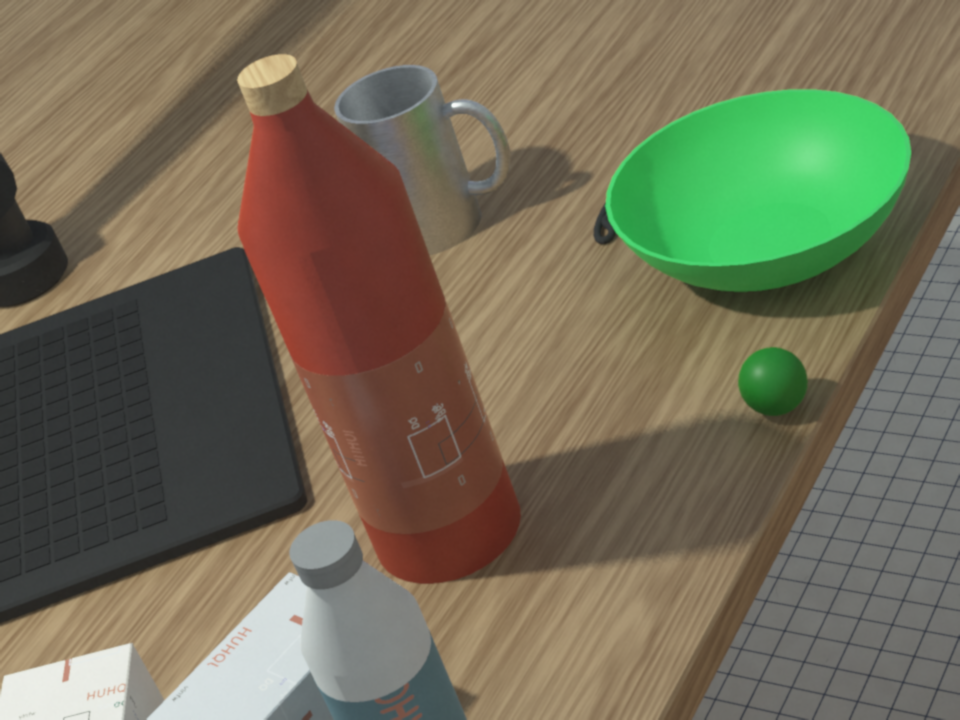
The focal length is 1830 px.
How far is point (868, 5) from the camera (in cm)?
140.5
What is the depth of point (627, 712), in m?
0.921
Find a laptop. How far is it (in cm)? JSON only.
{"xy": [139, 432], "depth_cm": 120.6}
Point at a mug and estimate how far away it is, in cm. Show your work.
Location: (424, 147)
Edge pixels: (383, 69), (480, 212)
Apparent span = sqrt((480 - 383)^2 + (212 - 69)^2) = 173 px
True span ≈ 12.3 cm
Depth = focal length * true span / apparent span = 1830 * 12.3 / 173 = 130.1 cm
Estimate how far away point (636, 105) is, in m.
1.384
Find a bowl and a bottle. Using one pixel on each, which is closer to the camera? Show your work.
Bowl: at (760, 188), depth ≈ 123.8 cm
Bottle: at (371, 335), depth ≈ 92.9 cm
Compare the depths: 92.9 < 123.8
Closer to the camera: bottle
